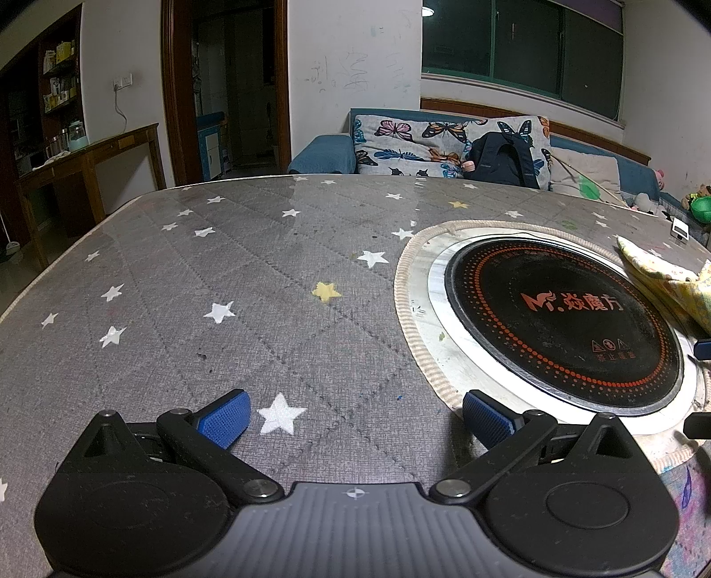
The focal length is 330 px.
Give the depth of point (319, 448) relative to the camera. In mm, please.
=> 143 mm or so.
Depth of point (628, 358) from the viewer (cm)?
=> About 18.1 cm.
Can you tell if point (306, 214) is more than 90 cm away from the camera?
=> no
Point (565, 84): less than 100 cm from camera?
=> no
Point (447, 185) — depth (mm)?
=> Around 479 mm.
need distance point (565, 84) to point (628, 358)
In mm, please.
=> It comes to 3213 mm.
